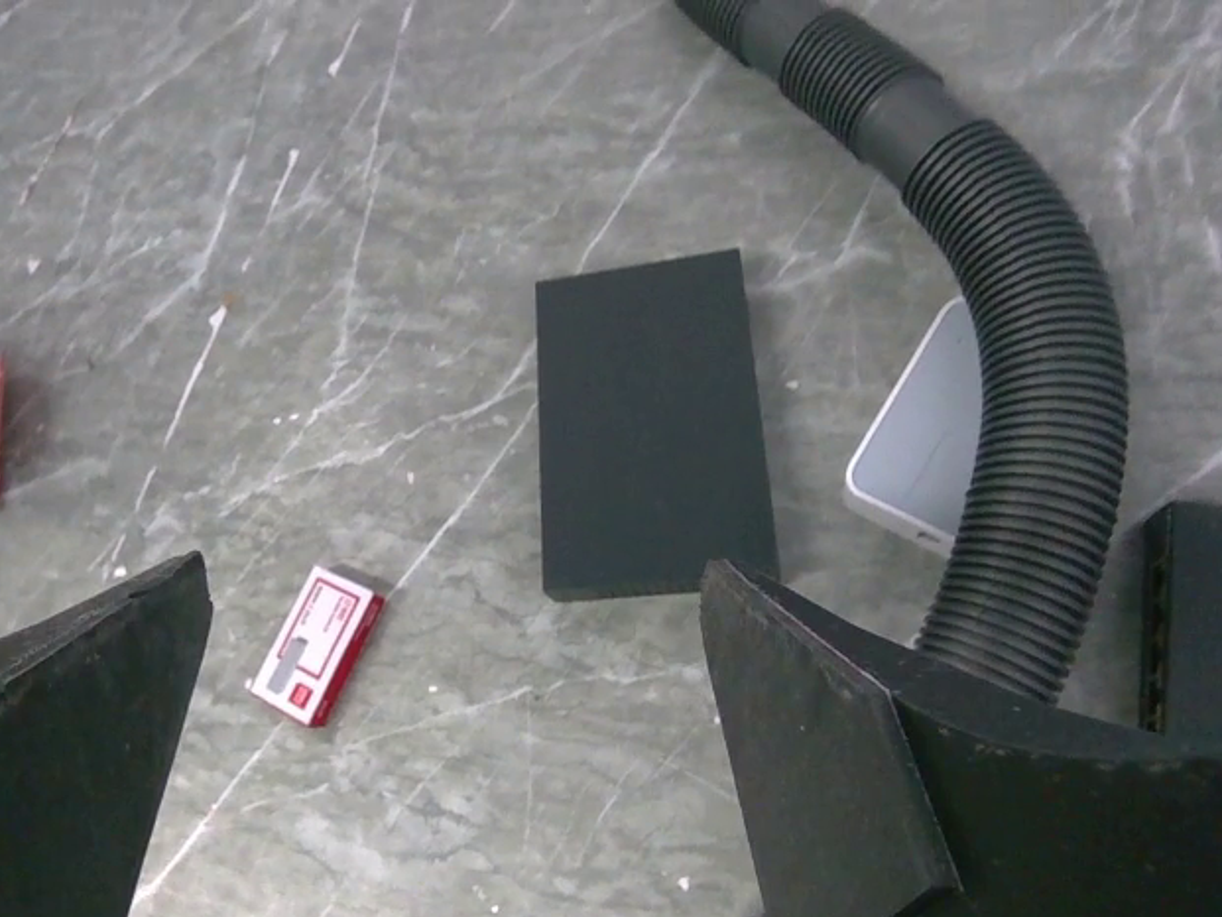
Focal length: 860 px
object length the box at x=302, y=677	0.068 m
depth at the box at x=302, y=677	0.403 m
